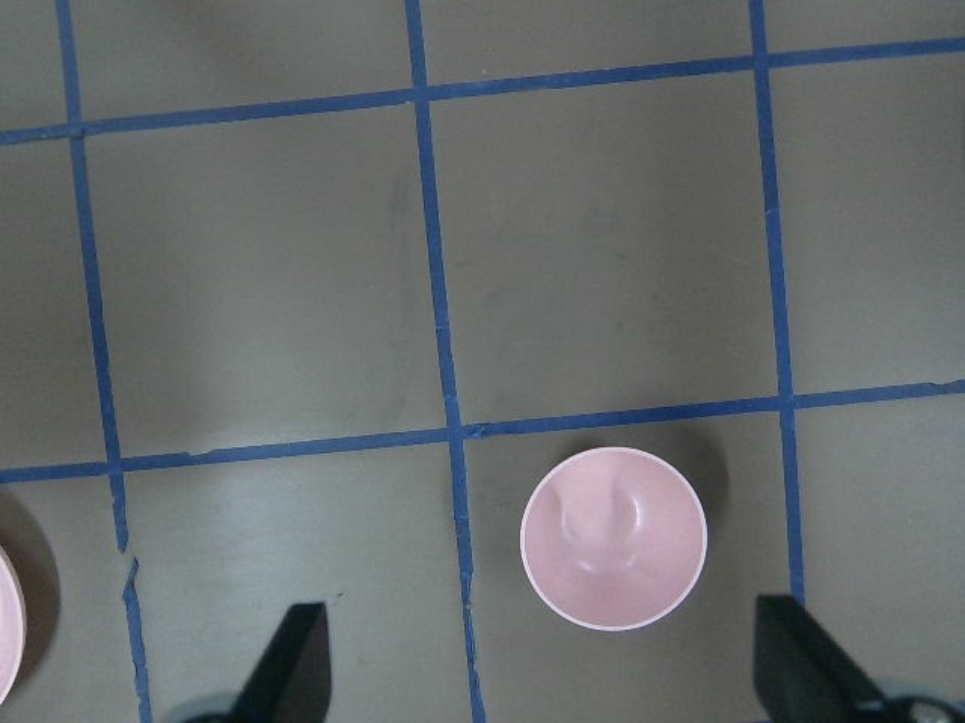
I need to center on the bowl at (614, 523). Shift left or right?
right
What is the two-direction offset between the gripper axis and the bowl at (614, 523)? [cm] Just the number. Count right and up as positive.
[8, -9]
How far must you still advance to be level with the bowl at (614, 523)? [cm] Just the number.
33
